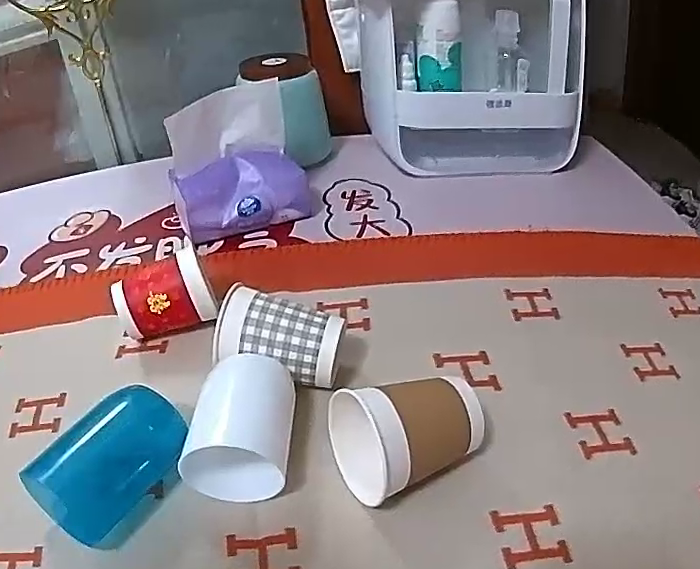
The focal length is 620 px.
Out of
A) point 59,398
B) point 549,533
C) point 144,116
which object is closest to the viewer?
point 549,533

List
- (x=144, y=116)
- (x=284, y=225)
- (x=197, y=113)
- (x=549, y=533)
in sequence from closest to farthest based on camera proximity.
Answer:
(x=549, y=533), (x=197, y=113), (x=284, y=225), (x=144, y=116)

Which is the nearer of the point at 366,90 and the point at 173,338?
the point at 173,338

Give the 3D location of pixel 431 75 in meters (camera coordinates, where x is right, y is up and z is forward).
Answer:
(0.105, 0.252, 0.703)

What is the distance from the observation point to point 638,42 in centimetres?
307.2

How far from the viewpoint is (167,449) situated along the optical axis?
0.385m

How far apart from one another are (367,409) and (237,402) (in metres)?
0.088

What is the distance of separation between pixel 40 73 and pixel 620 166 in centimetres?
83.3

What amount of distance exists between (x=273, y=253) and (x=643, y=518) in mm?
424

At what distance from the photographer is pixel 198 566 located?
345 millimetres

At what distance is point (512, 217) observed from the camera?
2.269 feet

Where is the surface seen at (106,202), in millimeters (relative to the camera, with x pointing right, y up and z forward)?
(-308, 119, 759)

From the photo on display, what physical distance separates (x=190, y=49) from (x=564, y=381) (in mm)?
666

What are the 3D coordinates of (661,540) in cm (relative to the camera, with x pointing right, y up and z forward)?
(22.6, -15.4, 36.2)

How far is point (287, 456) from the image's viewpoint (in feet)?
1.252

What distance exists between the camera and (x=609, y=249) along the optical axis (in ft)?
2.122

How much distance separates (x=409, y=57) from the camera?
689 millimetres

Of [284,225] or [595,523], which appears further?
[284,225]

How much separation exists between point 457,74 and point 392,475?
1.719 ft

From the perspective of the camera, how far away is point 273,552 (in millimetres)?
355

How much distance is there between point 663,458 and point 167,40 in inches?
30.85

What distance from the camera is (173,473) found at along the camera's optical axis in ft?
1.324

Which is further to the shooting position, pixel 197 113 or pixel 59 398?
pixel 197 113
